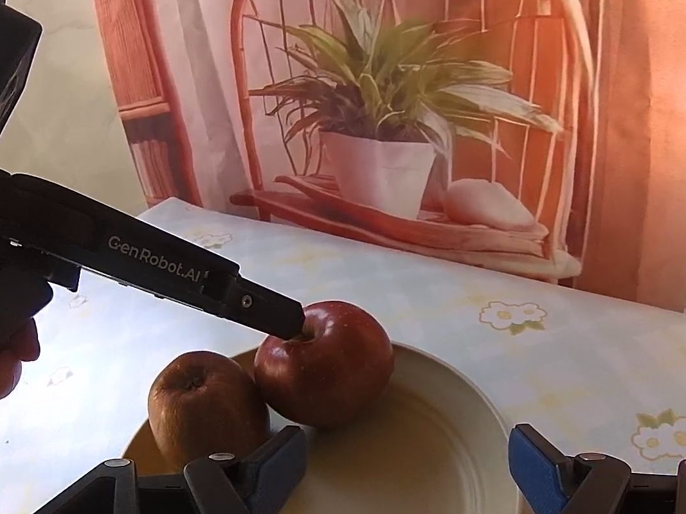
Operator: To grasp the red apple at (x=321, y=377), what opening width is needed? No need to be exact. Spell it out.
Robot: Five centimetres
Operator: What is the longest measurement of the red apple at (x=321, y=377)? No need to be exact. Spell it out.
Robot: Six centimetres
Operator: How far off is the plate at (x=410, y=484) from whoever took this picture? No need to be exact. Spell it out.
Robot: Twenty-one centimetres
Operator: What's the length of the vector from the brownish apple at (x=206, y=406) to the plate at (x=410, y=484)? No need to be exact. Spell it out.
Robot: Ten centimetres
